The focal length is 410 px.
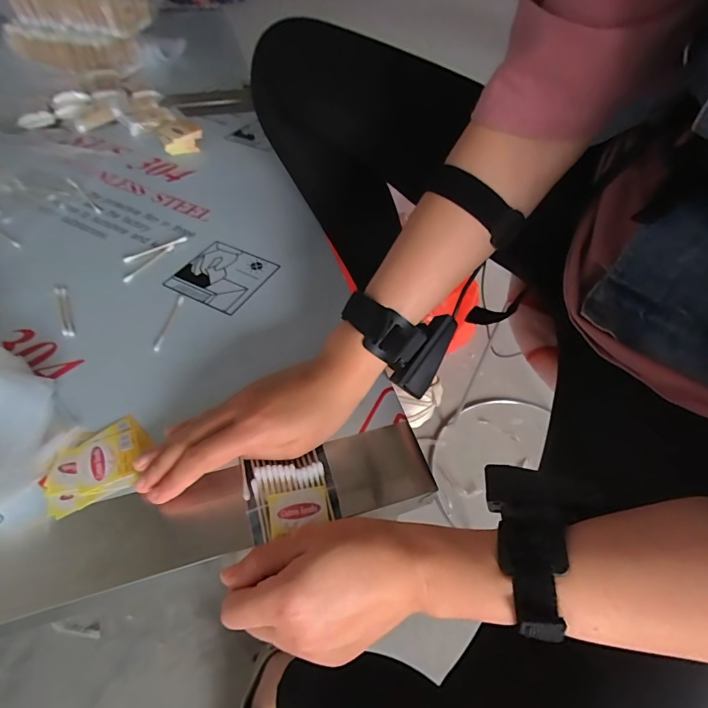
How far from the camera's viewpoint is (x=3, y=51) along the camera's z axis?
0.79 metres

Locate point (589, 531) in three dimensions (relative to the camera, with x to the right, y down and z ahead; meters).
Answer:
(0.130, 0.098, 0.226)

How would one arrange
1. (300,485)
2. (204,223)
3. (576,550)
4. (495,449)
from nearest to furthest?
(576,550) < (300,485) < (204,223) < (495,449)

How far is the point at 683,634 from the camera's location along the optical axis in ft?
0.63

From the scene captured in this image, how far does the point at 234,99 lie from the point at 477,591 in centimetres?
89.5

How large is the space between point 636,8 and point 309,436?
0.30 m

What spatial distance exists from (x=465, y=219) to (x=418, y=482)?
188 mm

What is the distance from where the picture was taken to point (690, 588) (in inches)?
7.41

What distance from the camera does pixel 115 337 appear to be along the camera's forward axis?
382mm

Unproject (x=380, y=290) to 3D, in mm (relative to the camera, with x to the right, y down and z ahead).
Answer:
(20, -47, 305)

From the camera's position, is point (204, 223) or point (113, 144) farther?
point (113, 144)

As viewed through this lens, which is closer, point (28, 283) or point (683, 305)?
point (683, 305)

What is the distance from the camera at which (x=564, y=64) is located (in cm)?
22.1

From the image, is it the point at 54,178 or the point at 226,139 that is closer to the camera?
the point at 54,178

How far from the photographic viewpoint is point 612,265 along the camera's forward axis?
0.32 metres

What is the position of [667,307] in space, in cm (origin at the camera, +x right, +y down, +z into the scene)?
(23.2, -3.5, 30.4)

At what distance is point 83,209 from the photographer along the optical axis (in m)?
0.52

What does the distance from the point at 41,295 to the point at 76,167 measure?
253mm

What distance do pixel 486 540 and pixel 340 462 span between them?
114 mm

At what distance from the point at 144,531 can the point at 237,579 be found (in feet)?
0.25

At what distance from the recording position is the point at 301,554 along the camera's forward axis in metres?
0.24

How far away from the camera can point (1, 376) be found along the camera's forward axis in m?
0.31

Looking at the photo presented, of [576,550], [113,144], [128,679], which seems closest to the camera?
[576,550]
